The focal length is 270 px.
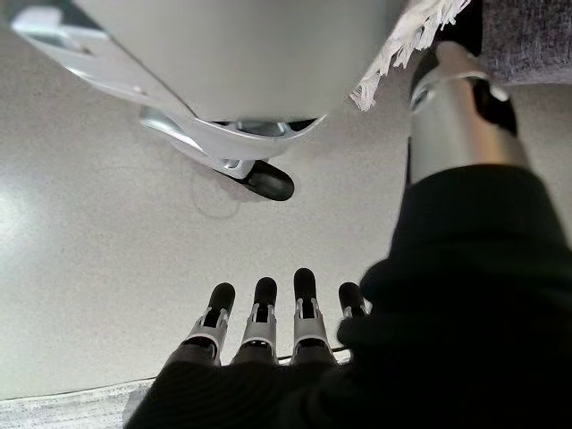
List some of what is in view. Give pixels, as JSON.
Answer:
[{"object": "fringe", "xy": [401, 45]}]

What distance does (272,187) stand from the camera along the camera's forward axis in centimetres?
56.3

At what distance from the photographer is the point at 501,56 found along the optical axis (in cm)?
34.9

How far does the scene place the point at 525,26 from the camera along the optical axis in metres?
0.30

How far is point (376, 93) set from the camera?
568 mm

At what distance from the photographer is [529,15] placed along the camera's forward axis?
0.975ft

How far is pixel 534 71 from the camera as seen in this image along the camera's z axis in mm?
331

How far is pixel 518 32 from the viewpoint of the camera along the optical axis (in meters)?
0.32

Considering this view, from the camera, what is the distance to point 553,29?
0.930 ft
